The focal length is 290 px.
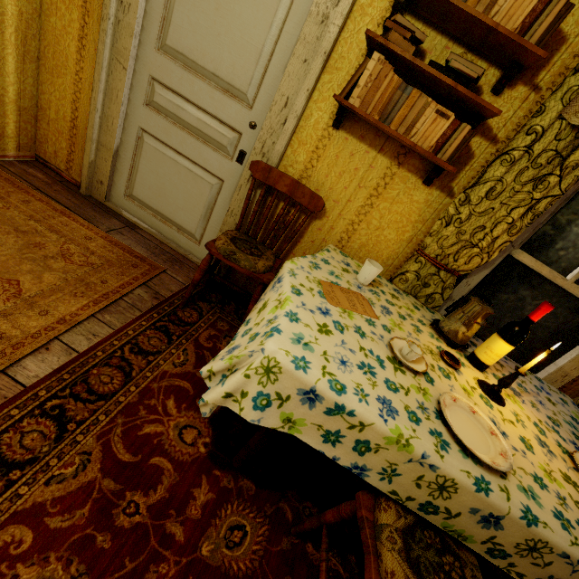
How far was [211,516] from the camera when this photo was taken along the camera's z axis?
124 centimetres

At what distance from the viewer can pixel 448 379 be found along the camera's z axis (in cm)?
134

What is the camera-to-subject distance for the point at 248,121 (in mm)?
2064

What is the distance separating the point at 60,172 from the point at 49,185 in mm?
241

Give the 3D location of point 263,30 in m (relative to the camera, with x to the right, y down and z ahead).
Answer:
(-0.16, -1.63, 1.83)

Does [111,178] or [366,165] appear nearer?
[366,165]

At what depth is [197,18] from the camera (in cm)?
190

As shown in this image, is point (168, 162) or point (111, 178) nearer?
point (168, 162)

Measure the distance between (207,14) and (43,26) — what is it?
1342mm

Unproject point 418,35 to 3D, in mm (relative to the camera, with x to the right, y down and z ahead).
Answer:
(652, -1284, 1465)

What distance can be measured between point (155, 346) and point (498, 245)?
2.17 m

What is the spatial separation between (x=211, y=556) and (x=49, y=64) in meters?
3.41

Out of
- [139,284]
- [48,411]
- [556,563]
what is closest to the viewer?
[556,563]

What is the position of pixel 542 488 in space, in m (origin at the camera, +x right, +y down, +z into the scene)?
(0.91, 0.72, 1.04)

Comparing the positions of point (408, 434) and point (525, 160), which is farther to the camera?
point (525, 160)

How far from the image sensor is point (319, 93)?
1833 millimetres

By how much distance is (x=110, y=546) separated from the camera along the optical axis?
3.40 feet

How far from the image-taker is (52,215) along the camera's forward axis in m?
2.18

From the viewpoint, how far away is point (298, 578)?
48.2 inches

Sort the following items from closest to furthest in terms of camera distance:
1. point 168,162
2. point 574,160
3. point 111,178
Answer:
point 574,160 → point 168,162 → point 111,178

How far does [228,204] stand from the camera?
2.36 meters

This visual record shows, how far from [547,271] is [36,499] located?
113 inches

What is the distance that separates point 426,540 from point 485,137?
1.99 meters
